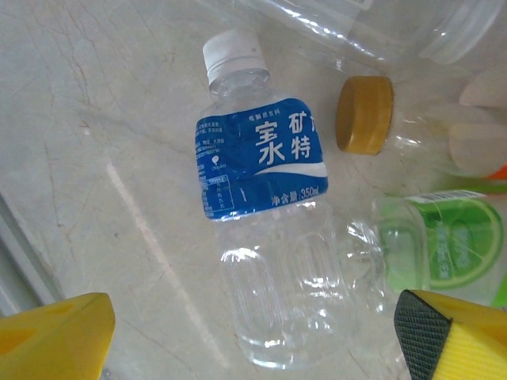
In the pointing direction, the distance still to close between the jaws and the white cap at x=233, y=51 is 9.9 cm.
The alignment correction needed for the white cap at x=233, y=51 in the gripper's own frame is 1.0 cm to the left and 6.7 cm up.
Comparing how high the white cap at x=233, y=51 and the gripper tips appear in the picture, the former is higher.
